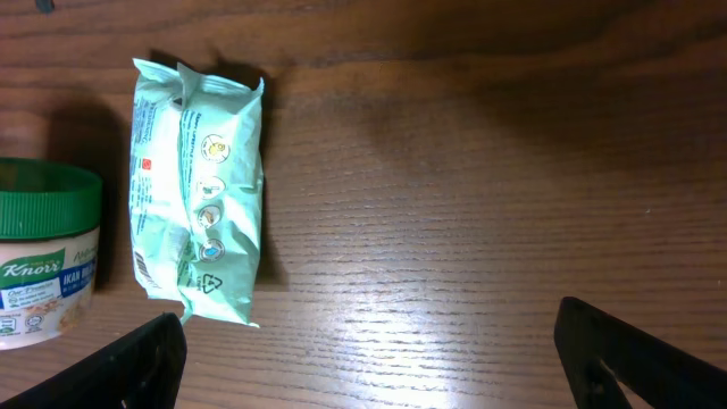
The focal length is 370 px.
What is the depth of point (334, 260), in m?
0.190
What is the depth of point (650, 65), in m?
0.145
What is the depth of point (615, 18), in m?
0.145
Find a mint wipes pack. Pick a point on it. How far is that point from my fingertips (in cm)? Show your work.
Where the fingertips would meet: at (359, 338), depth ≈ 9.5 cm
Mint wipes pack: at (195, 182), depth ≈ 16.9 cm
Ahead = object depth - fingertip depth = 16.9 - 9.5 = 7.4 cm
Right of the fingertips ≈ -7.5 cm
Down from the fingertips ≈ -4.4 cm
Total distance = √(ahead² + right² + down²) = √(7.4² + (-7.5)² + (-4.4)²) = 11.4 cm
